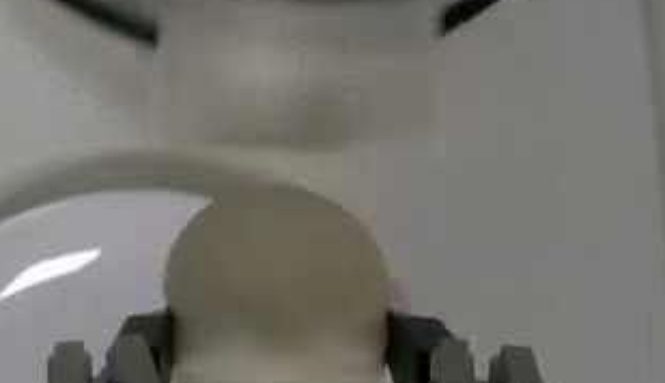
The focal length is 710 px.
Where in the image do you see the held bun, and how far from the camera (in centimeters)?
(276, 274), 21.6 centimeters

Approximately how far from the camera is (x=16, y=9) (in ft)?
1.213

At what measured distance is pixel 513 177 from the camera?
0.437 meters

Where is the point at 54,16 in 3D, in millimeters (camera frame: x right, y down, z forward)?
(-156, -98, 375)

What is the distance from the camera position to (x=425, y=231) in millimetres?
419

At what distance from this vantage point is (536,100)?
1.468ft

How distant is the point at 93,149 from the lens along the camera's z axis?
1.225 feet

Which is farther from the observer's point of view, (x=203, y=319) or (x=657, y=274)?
(x=657, y=274)

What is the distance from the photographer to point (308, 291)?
0.705 feet

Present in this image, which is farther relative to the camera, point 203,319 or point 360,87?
point 360,87

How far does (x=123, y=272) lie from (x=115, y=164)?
0.197ft

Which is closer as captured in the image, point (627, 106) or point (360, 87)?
point (360, 87)

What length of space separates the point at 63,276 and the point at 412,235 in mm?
195

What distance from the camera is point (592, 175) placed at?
1.480 ft

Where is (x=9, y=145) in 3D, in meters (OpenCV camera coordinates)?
(-0.175, -0.025, 0.362)

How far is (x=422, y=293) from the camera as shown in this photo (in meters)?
0.414

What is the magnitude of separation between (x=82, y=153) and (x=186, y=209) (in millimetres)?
69

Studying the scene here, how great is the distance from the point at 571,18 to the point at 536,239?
0.469 ft
